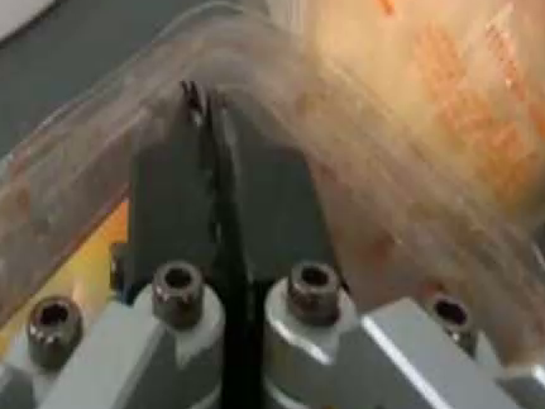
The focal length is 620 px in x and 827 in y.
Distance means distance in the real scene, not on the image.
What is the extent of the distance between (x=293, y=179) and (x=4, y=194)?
97mm

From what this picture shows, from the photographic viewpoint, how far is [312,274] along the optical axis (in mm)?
99

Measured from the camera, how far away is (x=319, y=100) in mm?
153

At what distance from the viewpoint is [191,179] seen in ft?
0.39

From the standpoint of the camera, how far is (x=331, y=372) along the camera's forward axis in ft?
0.30

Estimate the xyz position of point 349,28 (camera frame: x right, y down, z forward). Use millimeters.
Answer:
(17, -31, 146)

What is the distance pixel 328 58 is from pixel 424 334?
7.7 centimetres

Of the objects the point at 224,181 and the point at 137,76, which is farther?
the point at 137,76

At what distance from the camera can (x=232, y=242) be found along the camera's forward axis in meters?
0.11

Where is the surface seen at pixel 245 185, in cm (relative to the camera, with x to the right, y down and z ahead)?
(-0.5, -0.3, 11.5)

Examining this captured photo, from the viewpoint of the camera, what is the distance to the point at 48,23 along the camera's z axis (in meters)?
0.21

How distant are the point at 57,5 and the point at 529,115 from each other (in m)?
0.15

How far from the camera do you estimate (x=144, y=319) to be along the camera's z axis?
82mm

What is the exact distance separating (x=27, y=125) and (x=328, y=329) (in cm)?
12.8

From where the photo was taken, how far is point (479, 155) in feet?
0.50

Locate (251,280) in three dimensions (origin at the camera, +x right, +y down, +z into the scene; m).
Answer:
(-0.004, 0.009, 0.099)

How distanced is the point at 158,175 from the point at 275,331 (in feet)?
0.12

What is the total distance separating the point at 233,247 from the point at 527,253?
0.308 ft

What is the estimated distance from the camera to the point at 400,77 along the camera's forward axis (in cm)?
14.3
